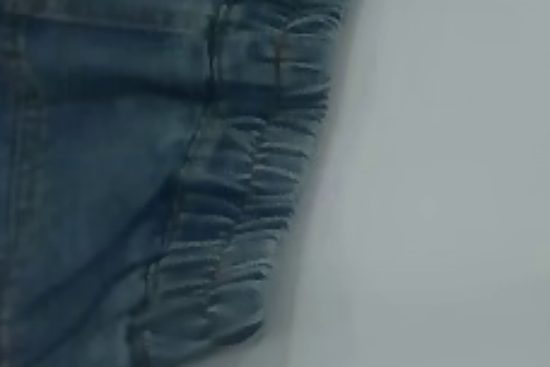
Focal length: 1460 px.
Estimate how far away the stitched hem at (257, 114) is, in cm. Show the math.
Real size: about 4.0 cm
Opposite edges: (208, 101), (317, 130)
Size in the image = sqrt((317 - 208)^2 + (130 - 101)^2) = 113 px
Distance from the camera = focal length * real size / size in the image = 1460 * 4.0 / 113 = 51.7 cm
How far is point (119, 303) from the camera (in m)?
0.465
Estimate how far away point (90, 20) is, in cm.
52.5
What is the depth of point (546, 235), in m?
0.472
